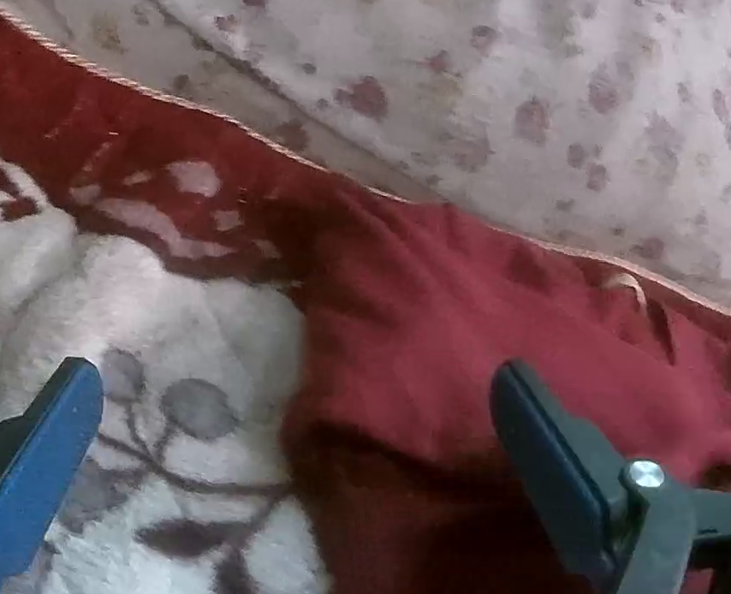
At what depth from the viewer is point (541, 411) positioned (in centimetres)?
10.0

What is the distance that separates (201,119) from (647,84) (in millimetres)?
318

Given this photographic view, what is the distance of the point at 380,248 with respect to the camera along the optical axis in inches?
8.81

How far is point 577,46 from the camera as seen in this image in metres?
0.308

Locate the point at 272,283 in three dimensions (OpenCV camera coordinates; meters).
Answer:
(-0.043, -0.006, 0.239)

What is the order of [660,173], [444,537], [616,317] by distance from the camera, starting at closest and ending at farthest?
[444,537]
[616,317]
[660,173]

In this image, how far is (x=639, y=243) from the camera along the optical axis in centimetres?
38.4

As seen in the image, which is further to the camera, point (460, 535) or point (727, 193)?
point (727, 193)

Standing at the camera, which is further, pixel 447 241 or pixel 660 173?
pixel 660 173

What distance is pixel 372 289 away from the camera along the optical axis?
0.682 feet

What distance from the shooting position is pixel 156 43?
0.281 metres

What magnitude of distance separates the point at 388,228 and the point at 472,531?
13.5 centimetres

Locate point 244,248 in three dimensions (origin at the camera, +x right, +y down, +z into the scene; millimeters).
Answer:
(-58, -23, 247)

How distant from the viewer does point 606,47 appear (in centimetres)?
31.0

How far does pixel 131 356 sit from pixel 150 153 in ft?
0.433

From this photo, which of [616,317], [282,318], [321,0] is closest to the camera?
[282,318]

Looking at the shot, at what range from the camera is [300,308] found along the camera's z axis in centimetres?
23.5

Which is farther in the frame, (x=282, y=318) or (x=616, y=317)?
(x=616, y=317)

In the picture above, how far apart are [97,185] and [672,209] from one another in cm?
40.7

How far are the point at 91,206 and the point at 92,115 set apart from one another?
82mm

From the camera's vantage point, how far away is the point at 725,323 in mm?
420

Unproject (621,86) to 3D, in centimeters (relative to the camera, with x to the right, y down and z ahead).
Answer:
(18.9, -14.1, 32.3)

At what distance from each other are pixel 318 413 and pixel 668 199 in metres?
0.342
